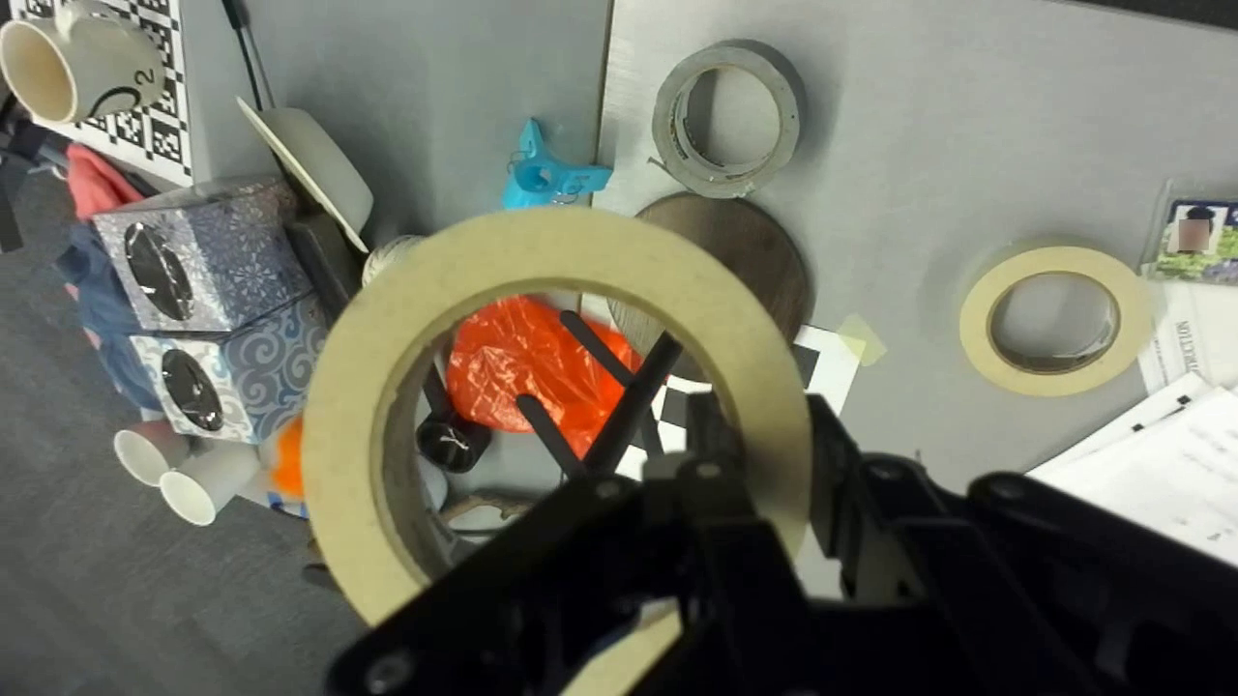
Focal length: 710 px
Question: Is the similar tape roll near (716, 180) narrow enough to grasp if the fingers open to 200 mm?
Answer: yep

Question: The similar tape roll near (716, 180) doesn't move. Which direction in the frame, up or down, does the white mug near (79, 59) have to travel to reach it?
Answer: down

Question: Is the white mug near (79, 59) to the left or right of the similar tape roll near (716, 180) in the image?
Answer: left

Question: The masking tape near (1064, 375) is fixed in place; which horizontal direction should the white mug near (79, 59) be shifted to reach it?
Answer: right

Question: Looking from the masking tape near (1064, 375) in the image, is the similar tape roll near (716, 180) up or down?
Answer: up

